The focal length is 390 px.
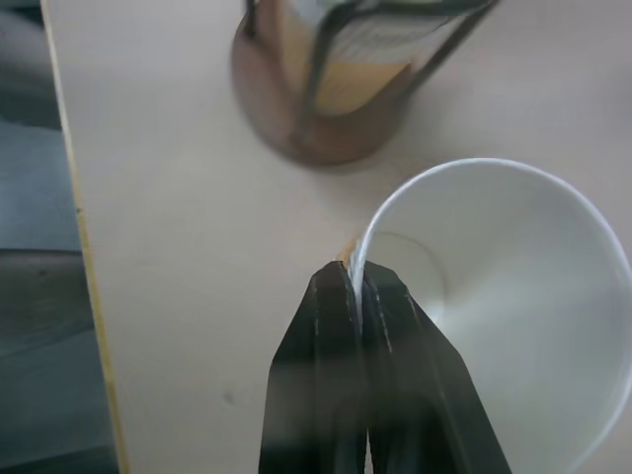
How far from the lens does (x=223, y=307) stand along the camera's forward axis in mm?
209

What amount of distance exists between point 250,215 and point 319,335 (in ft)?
0.51

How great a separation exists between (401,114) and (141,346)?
194mm

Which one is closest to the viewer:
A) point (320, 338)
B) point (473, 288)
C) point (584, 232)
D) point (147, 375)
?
point (320, 338)

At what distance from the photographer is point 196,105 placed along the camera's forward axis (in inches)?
8.39

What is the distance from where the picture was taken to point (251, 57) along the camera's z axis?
21.8 cm

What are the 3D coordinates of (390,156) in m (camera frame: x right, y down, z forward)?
(0.047, -0.047, 0.230)

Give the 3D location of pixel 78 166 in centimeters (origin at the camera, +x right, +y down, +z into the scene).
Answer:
(-12.0, -3.6, 19.9)

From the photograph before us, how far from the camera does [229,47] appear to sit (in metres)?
0.22

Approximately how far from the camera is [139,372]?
0.20m

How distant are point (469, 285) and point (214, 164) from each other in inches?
5.63

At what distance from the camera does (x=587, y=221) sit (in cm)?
8.3

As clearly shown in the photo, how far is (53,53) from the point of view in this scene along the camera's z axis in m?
0.20

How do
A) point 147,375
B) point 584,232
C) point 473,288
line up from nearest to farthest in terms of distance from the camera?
point 584,232 → point 473,288 → point 147,375

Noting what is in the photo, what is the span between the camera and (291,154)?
0.722ft

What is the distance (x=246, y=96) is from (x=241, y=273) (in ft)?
0.32

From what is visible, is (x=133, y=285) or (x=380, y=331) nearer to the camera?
(x=380, y=331)

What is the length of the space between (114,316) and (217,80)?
13.8cm

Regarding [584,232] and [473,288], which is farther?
[473,288]

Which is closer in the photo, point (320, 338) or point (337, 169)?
point (320, 338)

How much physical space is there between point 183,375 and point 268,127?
0.14 meters

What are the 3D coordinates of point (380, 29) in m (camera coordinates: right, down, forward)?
(0.020, -0.060, 0.112)

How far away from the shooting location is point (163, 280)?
8.04 inches
